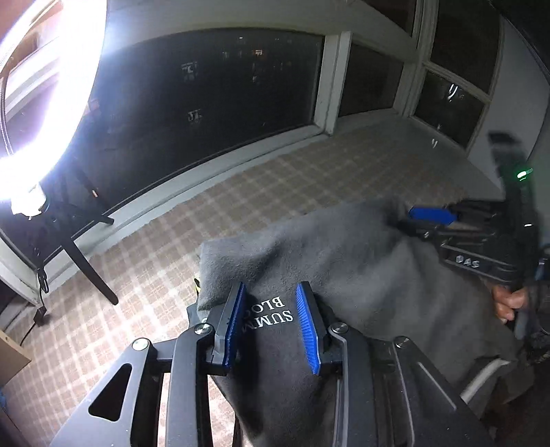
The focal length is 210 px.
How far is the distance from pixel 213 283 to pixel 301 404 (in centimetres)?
8.0

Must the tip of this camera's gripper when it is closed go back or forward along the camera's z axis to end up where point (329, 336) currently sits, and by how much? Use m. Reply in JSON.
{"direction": "back", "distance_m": 0.058}

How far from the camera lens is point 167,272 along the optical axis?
11.59 inches

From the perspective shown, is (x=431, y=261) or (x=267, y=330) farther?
(x=431, y=261)

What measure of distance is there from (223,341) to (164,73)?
36.9 cm

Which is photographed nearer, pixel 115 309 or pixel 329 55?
pixel 115 309

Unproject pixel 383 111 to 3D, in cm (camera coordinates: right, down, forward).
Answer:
(51.5, -56.3, 77.9)

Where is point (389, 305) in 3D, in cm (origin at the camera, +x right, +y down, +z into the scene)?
(7.3, 4.6, 11.3)

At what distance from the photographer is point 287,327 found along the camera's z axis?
0.101m

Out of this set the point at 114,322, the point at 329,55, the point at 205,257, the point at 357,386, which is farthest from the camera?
the point at 329,55

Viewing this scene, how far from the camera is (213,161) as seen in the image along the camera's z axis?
1.452 ft

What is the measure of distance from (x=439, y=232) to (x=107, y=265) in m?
0.478

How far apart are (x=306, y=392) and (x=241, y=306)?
0.054 m

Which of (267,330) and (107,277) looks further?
(107,277)

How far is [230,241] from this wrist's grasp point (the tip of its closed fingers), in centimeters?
4.0

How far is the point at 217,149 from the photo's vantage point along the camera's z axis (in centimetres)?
43.1

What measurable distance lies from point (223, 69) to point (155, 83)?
13.3 centimetres

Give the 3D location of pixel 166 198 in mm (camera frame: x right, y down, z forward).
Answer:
(-211, -66, 378)

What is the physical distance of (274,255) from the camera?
12.7 cm

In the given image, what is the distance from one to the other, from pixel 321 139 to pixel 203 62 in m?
0.414

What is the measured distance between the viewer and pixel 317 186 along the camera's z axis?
1.443 feet

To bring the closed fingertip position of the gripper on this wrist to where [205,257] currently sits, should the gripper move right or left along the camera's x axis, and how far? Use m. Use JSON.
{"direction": "left", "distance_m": 0.041}

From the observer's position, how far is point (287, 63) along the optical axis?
0.365 meters

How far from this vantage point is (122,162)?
0.289 meters

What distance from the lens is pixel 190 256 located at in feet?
1.034

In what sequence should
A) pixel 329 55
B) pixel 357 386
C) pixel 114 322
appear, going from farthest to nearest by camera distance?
pixel 329 55 → pixel 114 322 → pixel 357 386

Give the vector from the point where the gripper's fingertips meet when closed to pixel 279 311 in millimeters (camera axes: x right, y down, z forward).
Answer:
(3, 8, -23)
